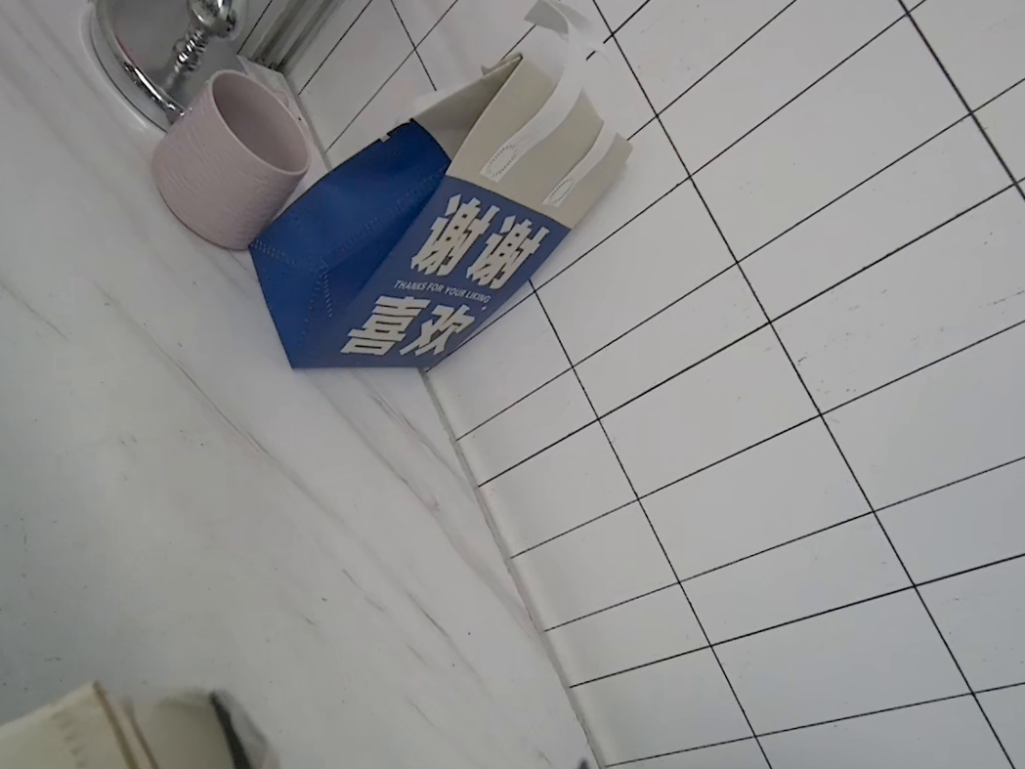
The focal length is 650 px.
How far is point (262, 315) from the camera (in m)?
0.550
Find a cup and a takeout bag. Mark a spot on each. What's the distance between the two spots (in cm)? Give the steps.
Cup: pixel (231, 160), depth ≈ 48.8 cm
Takeout bag: pixel (433, 221), depth ≈ 46.9 cm
Offset in the image plane ≈ 15.8 cm
Depth offset = 48.8 - 46.9 = 1.9 cm
Distance = sqrt(offset in the image plane^2 + depth offset^2) = sqrt(15.8^2 + 1.9^2) = 15.9 cm
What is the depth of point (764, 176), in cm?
51.2
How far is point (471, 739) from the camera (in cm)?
52.1
